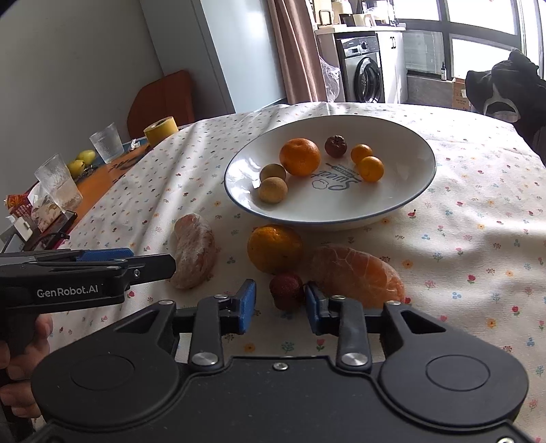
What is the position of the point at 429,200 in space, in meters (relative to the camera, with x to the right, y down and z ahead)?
(0.142, -0.023, 0.212)

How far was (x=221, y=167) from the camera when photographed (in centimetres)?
34.7

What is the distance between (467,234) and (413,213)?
54mm

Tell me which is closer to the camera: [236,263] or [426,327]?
[426,327]

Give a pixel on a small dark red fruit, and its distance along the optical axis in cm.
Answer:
(286, 290), 15.7 cm

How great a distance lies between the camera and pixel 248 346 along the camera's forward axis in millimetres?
154

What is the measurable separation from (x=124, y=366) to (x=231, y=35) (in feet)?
3.792

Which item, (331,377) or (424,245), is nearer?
(331,377)

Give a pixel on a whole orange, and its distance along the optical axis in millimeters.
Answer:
(275,249), 171 millimeters

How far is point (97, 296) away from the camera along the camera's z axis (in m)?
0.102

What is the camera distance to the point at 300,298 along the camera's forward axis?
16.1 cm

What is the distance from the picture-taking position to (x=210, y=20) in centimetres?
73.7

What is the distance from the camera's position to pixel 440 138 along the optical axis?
0.293 m

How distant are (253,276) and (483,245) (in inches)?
7.49

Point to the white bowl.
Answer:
[403,201]

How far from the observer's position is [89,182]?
1.762ft

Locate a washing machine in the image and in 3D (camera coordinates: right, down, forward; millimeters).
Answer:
(365, 77), at (627, -1081, 1563)

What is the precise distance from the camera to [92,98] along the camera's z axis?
91.6 centimetres

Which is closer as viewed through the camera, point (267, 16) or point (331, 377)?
point (331, 377)

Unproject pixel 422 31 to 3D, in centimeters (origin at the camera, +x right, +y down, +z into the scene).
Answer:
(146.2, -199.1, 172.4)

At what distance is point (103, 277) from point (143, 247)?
0.148 m
